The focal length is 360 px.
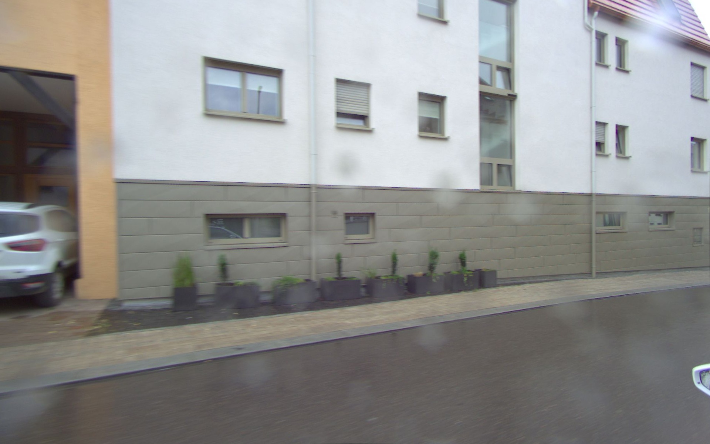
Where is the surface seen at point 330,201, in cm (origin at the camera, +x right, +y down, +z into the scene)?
(-60, -49, 798)

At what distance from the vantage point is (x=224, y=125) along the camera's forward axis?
23.1 ft

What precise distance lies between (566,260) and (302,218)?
866 cm

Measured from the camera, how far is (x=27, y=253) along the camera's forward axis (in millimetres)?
5573

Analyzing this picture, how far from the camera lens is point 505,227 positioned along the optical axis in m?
10.3

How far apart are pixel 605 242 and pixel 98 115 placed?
572 inches

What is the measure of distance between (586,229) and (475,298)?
21.6 ft

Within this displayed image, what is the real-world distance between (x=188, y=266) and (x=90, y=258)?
178 centimetres

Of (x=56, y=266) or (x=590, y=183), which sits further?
(x=590, y=183)

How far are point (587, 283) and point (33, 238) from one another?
1203cm

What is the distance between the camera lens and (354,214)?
836cm

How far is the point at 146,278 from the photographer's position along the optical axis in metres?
6.50

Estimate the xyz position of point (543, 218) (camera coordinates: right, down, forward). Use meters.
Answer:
(5.58, -0.19, 10.97)

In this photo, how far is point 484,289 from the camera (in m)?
8.61

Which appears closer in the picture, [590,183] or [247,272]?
[247,272]

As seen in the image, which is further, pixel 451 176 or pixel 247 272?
pixel 451 176

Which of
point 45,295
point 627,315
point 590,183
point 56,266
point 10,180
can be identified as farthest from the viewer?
point 627,315

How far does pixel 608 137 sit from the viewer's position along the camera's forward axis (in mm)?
12277

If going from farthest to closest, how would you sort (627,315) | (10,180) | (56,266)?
1. (627,315)
2. (10,180)
3. (56,266)

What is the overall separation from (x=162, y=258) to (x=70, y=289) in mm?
1971

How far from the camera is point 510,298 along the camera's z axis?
772 cm

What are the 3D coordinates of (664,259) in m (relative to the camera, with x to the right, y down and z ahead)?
(11.72, 1.28, 13.90)

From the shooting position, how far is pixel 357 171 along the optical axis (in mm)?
8267
